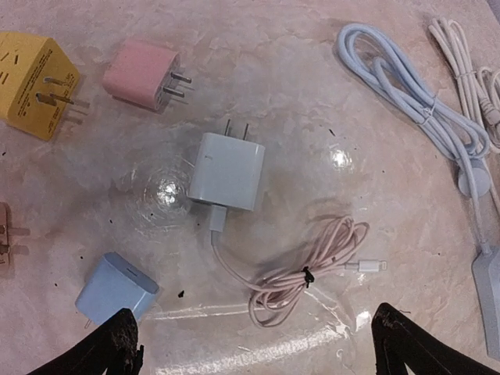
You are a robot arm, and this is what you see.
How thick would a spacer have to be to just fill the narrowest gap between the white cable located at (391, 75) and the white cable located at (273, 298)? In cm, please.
9.2

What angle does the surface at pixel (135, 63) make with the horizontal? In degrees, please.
1

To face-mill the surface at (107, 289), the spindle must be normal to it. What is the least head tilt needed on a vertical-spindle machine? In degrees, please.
1

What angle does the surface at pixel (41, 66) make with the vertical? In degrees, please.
0

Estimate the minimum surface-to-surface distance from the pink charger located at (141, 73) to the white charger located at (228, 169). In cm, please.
3.5

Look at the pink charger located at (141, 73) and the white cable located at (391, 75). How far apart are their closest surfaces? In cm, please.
12.4

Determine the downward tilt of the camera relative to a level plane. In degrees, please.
79

